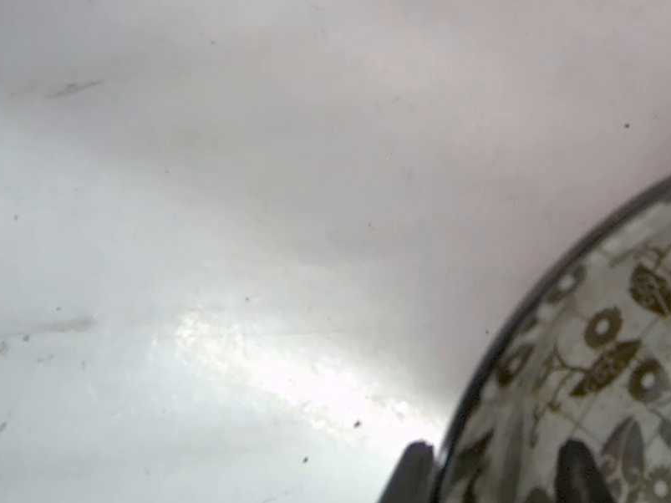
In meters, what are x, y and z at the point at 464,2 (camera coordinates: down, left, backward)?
(-0.050, -0.027, -0.113)

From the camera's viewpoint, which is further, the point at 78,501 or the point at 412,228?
the point at 78,501

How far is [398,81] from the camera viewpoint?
121mm

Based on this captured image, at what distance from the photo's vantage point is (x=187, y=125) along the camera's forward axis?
0.457 feet

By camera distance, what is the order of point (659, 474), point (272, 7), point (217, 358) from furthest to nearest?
point (217, 358) > point (272, 7) > point (659, 474)

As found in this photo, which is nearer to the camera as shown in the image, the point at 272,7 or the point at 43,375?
the point at 272,7

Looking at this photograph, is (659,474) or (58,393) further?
(58,393)

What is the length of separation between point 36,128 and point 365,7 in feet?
0.27

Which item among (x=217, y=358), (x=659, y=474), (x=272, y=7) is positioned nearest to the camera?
(x=659, y=474)

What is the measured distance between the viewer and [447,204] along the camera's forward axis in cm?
12.3

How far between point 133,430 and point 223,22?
0.302ft

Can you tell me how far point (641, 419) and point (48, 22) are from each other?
0.15 m

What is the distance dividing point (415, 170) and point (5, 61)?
9.8 centimetres

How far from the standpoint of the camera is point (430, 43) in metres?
0.12

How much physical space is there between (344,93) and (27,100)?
0.07 metres

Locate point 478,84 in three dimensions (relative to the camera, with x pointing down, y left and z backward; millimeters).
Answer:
(-34, -31, -116)

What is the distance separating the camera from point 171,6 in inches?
5.31

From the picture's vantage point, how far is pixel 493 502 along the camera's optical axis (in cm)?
8.8

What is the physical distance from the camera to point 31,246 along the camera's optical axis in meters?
0.16

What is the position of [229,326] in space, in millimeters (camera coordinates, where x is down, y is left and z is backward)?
(15, 22, -146)

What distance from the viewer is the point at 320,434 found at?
144 mm

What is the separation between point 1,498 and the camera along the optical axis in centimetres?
17.3
